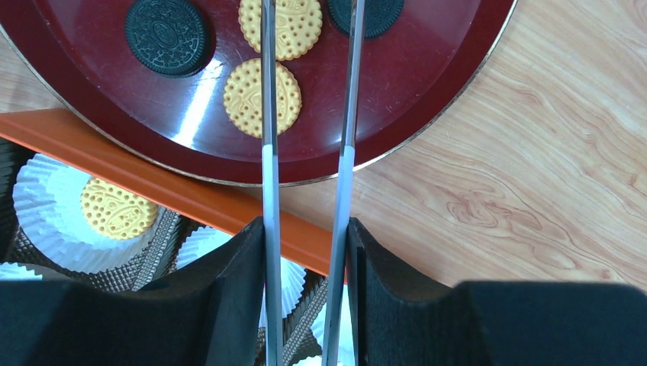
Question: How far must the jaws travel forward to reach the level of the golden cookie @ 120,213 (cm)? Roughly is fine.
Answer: Roughly 4 centimeters.

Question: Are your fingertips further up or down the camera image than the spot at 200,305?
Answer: The fingertips are further up in the camera image.

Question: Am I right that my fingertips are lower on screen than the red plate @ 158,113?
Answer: Yes.

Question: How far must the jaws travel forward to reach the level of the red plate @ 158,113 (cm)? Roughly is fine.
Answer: Roughly 9 centimeters.

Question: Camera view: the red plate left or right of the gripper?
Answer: Left!

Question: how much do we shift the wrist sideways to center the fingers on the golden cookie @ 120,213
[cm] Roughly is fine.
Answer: About 13 centimeters to the left.

